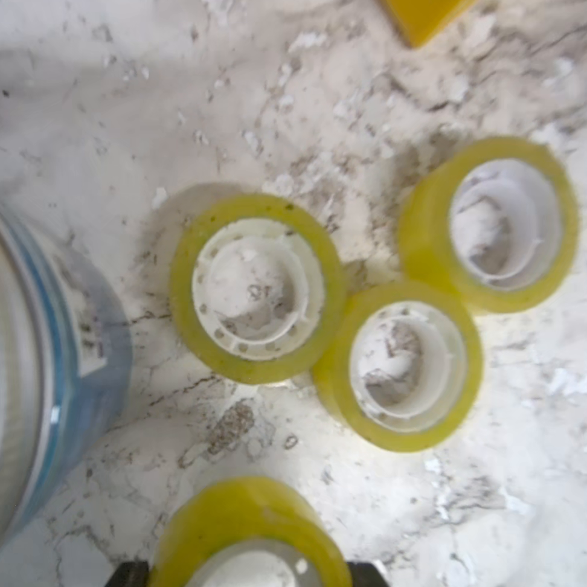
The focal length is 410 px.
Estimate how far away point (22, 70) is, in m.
0.115
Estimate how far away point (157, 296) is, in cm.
12.2
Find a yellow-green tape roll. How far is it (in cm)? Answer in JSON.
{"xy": [487, 230], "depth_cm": 13.5}
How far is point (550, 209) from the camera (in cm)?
12.1
